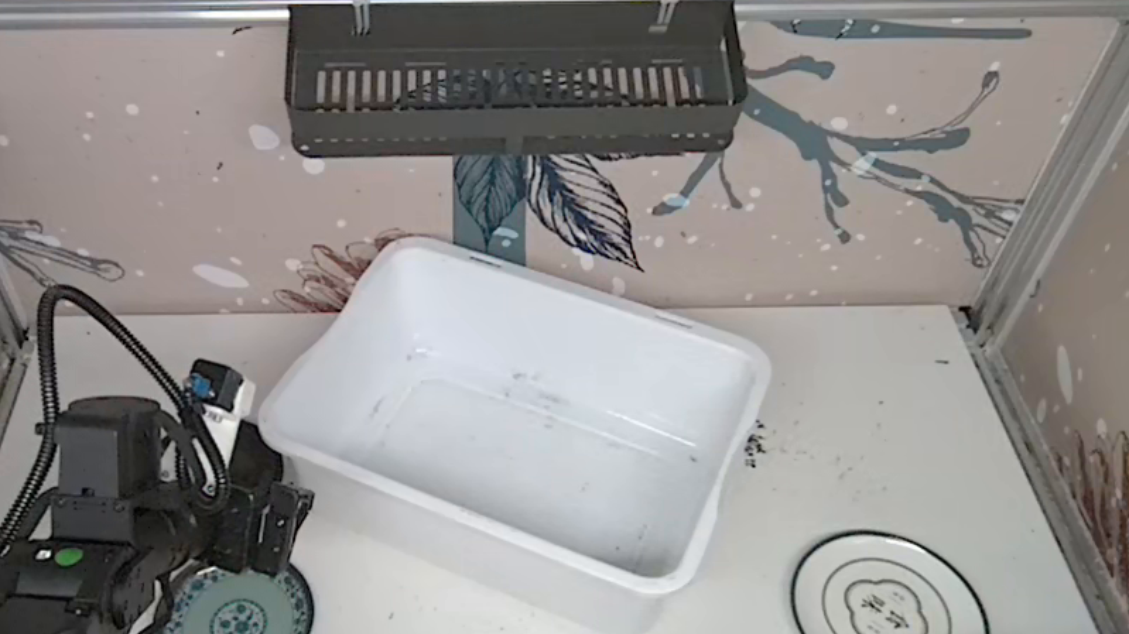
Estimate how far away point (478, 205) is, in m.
1.16
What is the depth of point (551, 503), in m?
1.09
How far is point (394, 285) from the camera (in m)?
1.11
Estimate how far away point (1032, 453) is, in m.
1.17
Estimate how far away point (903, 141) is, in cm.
109.4
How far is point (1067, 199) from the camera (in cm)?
111.4
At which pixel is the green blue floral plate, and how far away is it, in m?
(218, 630), 0.975 m
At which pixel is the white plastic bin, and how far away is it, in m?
(556, 438), 1.128 m
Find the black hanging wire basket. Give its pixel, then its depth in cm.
(469, 79), 107.1 cm
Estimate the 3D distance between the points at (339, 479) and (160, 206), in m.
0.43
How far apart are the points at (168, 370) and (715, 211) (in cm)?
70.4
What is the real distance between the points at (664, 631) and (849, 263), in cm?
53.5
